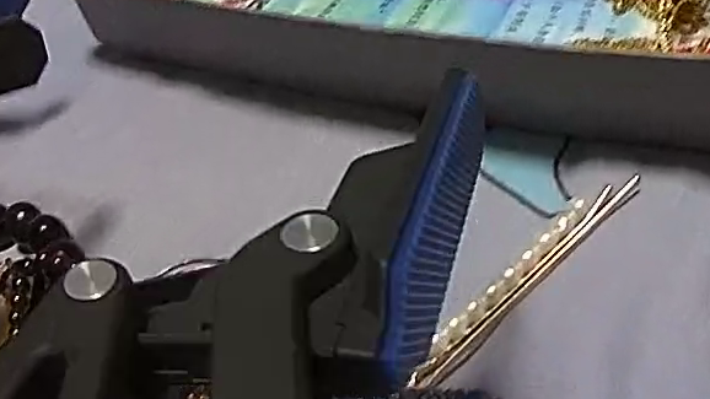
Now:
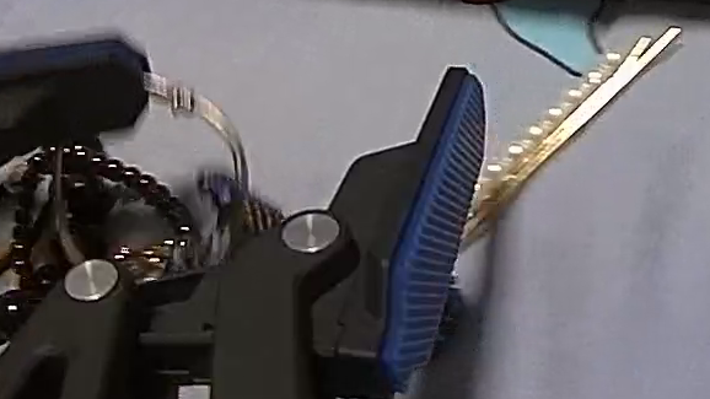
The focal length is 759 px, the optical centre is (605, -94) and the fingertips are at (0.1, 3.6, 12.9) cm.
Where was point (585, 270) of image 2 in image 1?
out of view
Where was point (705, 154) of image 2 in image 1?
[667, 295]
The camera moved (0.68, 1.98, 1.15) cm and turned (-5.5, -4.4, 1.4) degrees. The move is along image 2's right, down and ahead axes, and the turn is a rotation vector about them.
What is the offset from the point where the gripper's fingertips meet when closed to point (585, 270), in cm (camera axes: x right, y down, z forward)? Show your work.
Same point in image 1: out of view, so can't triangulate
Estimated depth ≈ 12.4 cm
Right of the camera ≈ -0.4 cm
Down from the camera ≈ 6.5 cm
Offset = (right, down, depth) - fingertips = (-0.4, 6.5, 12.4) - (0.1, 3.6, 12.9) = (-0.5, 2.9, -0.5) cm
Between the fingers? no
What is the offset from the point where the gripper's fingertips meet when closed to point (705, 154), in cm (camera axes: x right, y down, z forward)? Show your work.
Same point in image 1: (667, 295)
Lens distortion: too large to triangulate
Estimated depth ≈ 13.9 cm
Right of the camera ≈ 1.9 cm
Down from the camera ≈ 4.7 cm
Offset = (right, down, depth) - fingertips = (1.9, 4.7, 13.9) - (0.1, 3.6, 12.9) = (1.8, 1.1, 1.0) cm
Between the fingers? maybe
